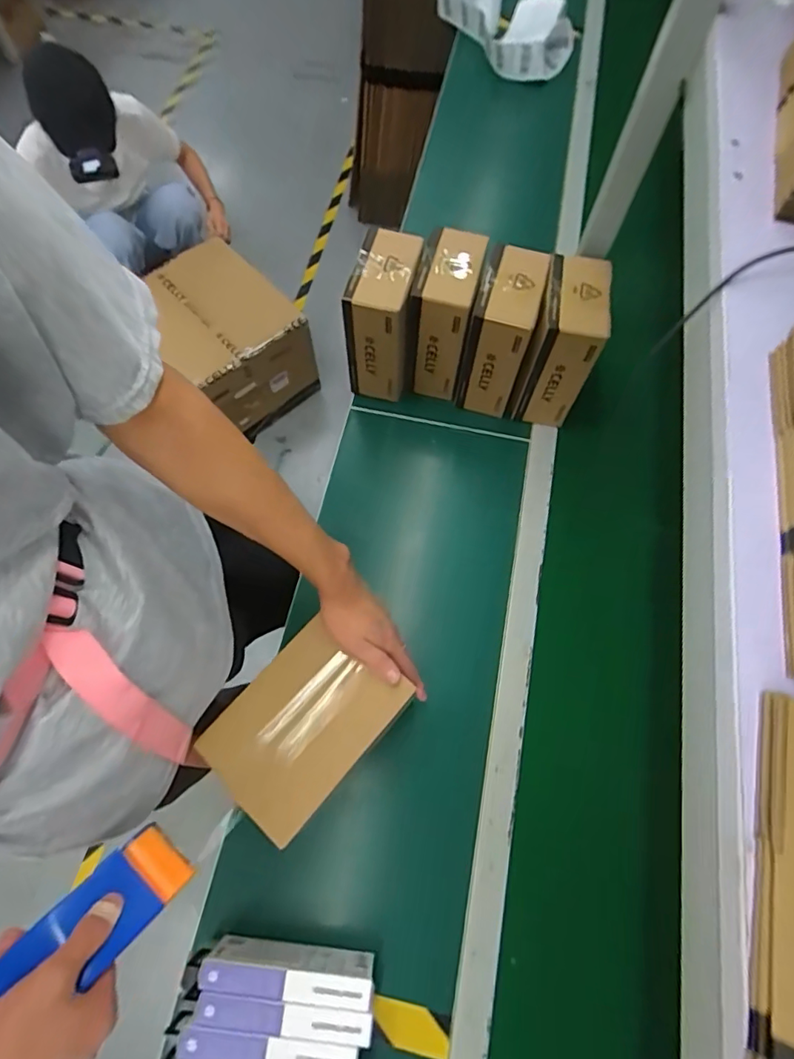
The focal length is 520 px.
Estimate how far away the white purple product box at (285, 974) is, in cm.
55.1
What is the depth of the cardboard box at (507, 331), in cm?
78.3
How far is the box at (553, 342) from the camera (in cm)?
78.0
